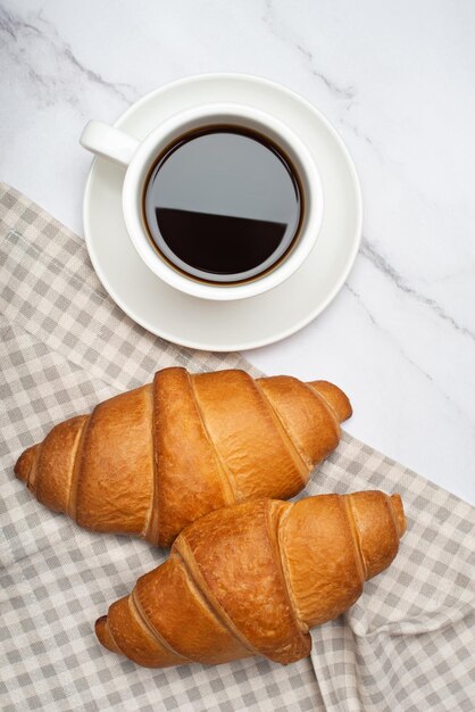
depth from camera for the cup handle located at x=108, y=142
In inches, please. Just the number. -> 22.4
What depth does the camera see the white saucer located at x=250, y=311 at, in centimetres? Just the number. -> 62.4
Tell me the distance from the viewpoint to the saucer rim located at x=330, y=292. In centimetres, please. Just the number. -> 61.8
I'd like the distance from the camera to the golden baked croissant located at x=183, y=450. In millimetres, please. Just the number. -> 572
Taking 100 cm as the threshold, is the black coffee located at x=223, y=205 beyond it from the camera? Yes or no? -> No
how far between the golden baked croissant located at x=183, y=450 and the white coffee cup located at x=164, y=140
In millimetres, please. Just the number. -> 149
